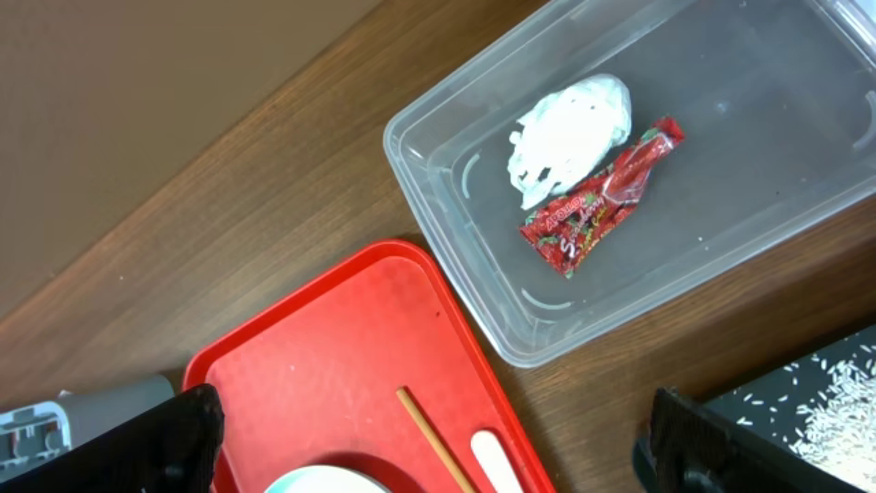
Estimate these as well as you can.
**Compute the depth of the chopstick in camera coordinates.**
38.2 centimeters

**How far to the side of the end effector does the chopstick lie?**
left by 2.8 centimeters

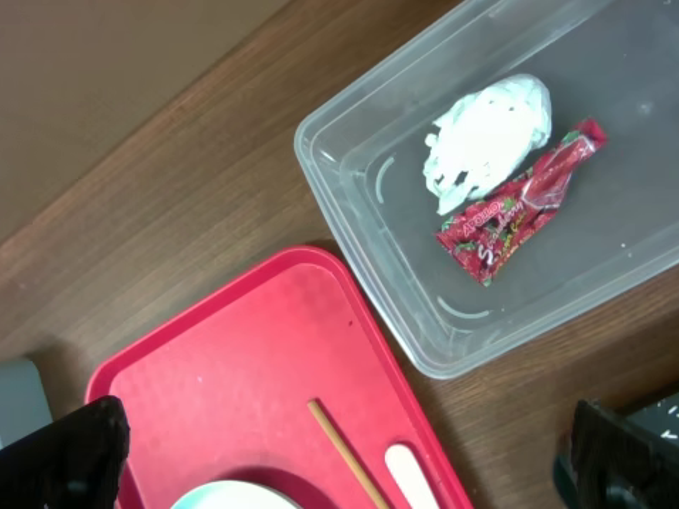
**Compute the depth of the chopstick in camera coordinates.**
38.2 centimeters

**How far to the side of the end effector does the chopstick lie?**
left by 2.8 centimeters

